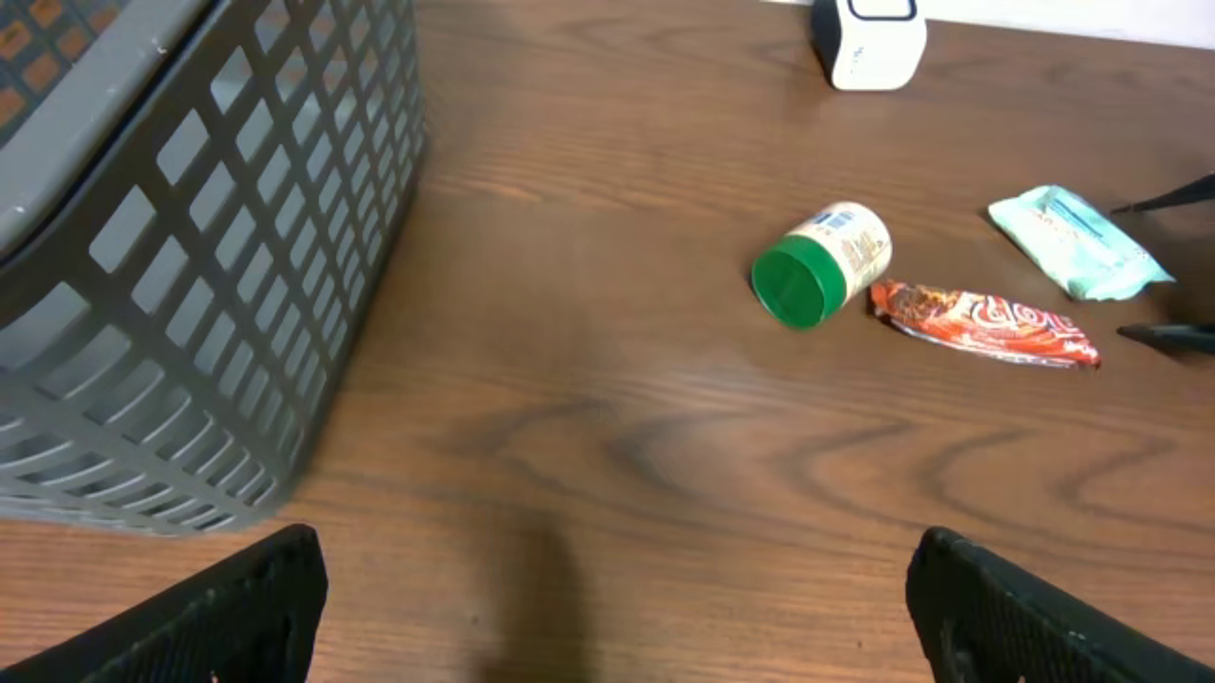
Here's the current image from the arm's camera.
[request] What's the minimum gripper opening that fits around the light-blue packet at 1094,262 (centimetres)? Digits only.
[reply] 7
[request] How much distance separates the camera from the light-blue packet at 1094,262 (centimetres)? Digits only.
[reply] 49
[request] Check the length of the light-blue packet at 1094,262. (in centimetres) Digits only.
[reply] 12
